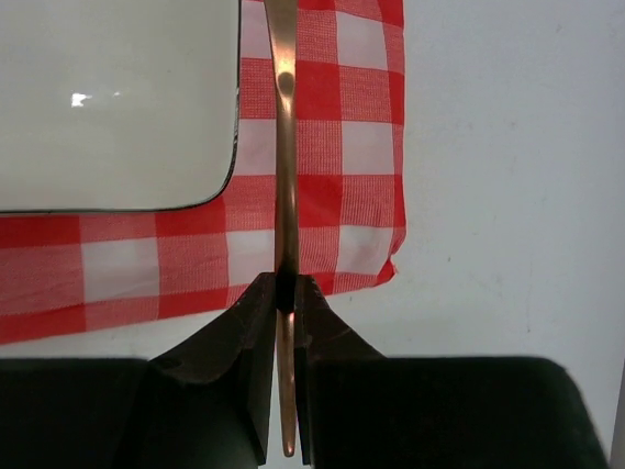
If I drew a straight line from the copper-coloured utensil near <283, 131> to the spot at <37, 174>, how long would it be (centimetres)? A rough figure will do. 9 cm.
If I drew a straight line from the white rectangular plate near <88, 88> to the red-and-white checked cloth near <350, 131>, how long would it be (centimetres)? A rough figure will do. 12 cm.
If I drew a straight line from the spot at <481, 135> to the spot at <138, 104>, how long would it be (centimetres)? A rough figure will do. 24 cm.
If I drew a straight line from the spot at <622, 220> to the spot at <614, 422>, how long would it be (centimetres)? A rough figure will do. 23 cm.
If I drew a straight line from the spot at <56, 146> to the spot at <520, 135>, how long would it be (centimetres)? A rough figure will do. 32 cm.
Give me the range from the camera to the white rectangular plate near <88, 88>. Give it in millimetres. 170 mm.
